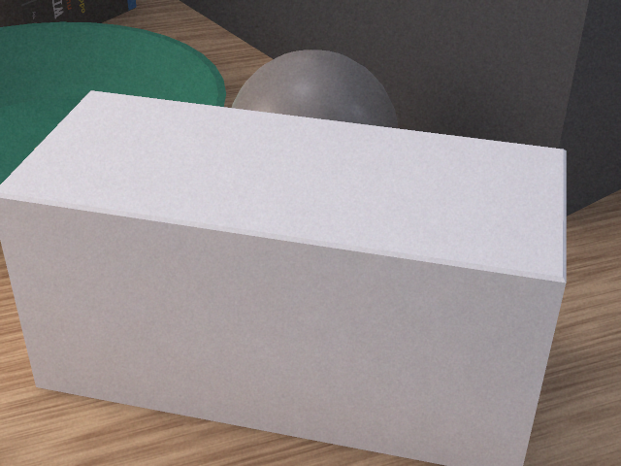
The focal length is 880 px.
Who's farther from the camera here, the surface at [395, 88] or the box located at [292, 274]?
A. the box located at [292, 274] B. the surface at [395, 88]
-> B
Along the viewing direction, how far away is the surface at [162, 230]?
A. 19.5 cm B. 10.3 cm C. 5.5 cm D. 2.9 cm
-> A
The surface at [44, 388] — depth?
A. 13.9 cm B. 23.8 cm
-> B
